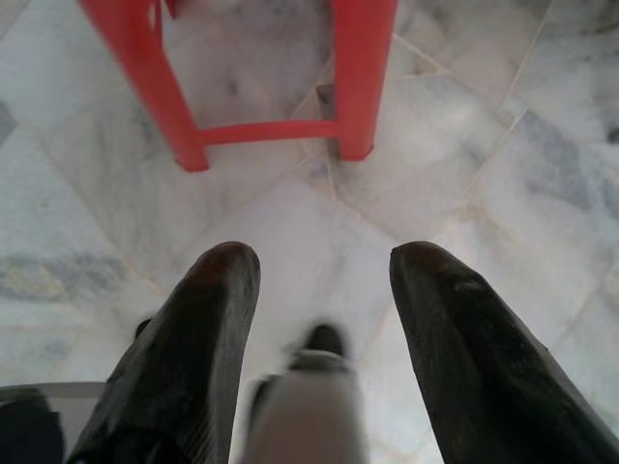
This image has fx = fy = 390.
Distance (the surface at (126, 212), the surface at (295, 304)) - 338 millimeters
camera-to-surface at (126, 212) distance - 683 millimeters
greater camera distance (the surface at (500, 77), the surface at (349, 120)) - the surface at (500, 77)
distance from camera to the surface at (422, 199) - 684 millimeters
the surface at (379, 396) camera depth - 641 millimeters
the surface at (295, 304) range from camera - 662 millimeters
